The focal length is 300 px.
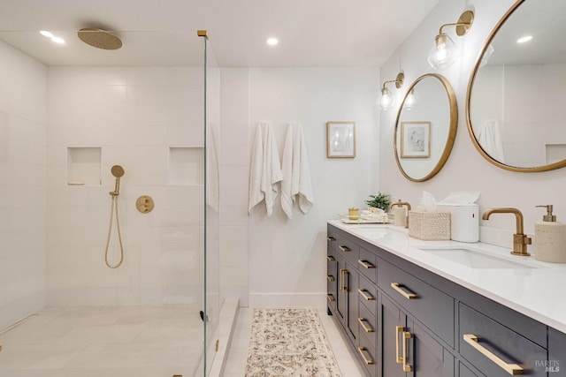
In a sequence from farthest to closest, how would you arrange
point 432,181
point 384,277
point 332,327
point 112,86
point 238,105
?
1. point 238,105
2. point 332,327
3. point 432,181
4. point 112,86
5. point 384,277

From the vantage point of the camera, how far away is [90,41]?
1780mm

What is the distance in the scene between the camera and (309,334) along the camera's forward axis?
2.47 m

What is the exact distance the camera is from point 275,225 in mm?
3109

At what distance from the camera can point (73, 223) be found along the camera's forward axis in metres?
1.83

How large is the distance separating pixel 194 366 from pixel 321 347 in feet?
3.20

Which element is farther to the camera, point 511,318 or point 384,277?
point 384,277

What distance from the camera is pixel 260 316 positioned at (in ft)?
9.35

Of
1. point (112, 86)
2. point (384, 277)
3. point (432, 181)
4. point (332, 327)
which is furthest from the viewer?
point (332, 327)

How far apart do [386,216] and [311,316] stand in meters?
1.17

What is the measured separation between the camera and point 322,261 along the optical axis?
10.3ft

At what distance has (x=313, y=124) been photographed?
3.12m

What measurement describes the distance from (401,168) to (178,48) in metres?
1.92

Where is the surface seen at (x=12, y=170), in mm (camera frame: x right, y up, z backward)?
(-1609, 105, -1805)

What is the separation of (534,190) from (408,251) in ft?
1.99

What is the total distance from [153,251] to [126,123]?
2.60 ft

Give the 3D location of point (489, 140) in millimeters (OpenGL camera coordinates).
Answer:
(1050, 243, -1541)

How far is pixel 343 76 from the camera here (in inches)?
123

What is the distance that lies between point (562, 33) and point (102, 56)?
2.25 m

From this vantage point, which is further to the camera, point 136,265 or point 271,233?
point 271,233

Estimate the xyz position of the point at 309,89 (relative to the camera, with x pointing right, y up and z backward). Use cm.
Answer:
(27, 102, -312)

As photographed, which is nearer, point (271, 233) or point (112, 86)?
point (112, 86)

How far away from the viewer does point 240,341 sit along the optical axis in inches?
93.3
